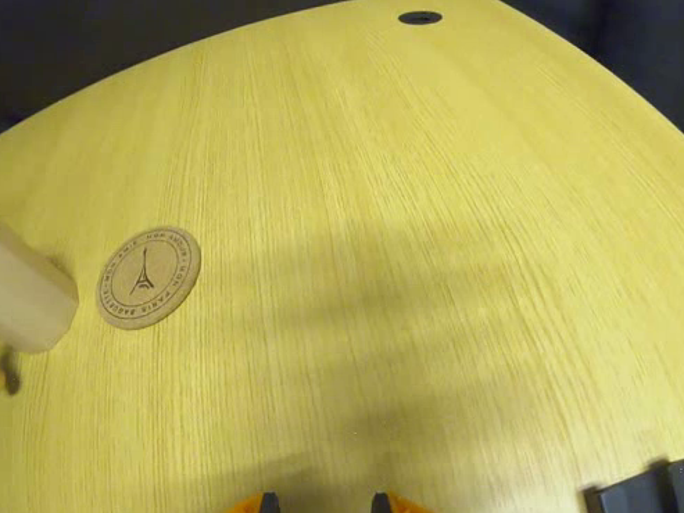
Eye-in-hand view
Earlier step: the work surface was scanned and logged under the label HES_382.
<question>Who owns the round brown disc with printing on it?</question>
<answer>Can't tell from the photo</answer>
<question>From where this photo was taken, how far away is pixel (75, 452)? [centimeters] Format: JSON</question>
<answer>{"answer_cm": 23.8}</answer>
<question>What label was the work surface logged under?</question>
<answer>HES_382</answer>
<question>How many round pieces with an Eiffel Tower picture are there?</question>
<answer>Just one</answer>
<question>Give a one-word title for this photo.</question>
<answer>Tabletop</answer>
